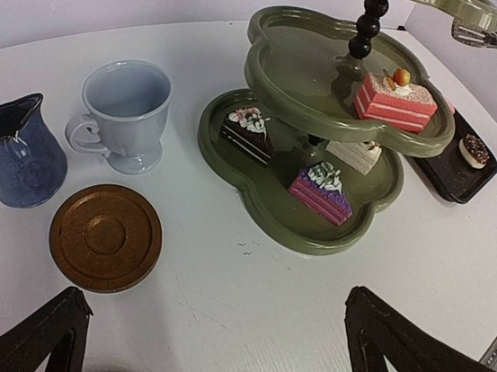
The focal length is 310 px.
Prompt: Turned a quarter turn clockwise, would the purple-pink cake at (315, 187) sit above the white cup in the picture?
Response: no

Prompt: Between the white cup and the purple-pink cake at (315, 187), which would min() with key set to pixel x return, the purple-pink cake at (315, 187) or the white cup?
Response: the white cup

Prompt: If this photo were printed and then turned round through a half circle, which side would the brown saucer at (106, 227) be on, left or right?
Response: right

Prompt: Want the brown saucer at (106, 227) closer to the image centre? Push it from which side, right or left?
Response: left

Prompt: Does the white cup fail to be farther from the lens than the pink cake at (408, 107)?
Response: no

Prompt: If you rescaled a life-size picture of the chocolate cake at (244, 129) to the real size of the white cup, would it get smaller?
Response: no

